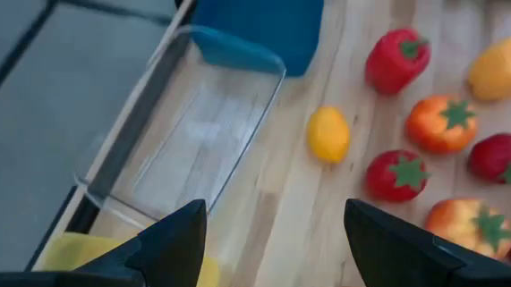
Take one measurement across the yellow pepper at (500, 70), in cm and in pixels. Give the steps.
True size ≈ 7.7 cm
Endpoints: (500, 42), (500, 98)
Apparent size = 98 - 42 = 56 px
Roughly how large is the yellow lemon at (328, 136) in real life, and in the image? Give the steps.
True size ≈ 7.3 cm
Endpoints: (328, 105), (328, 161)
Apparent size = 161 - 105 = 56 px
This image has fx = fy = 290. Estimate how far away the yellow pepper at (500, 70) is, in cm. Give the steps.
Distance from the camera = focal length × true size / apparent size = 290 × 7.7 / 56 = 39.9 cm
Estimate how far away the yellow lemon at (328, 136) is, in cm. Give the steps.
Distance from the camera = focal length × true size / apparent size = 290 × 7.3 / 56 = 37.8 cm
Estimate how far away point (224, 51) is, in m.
0.430
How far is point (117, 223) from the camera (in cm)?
38.1
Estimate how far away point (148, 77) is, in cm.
44.6
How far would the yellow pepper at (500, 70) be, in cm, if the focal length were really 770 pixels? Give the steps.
Distance from the camera = focal length × true size / apparent size = 770 × 7.7 / 56 = 105.9 cm
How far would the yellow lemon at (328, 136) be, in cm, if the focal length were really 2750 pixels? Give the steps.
Distance from the camera = focal length × true size / apparent size = 2750 × 7.3 / 56 = 358.5 cm
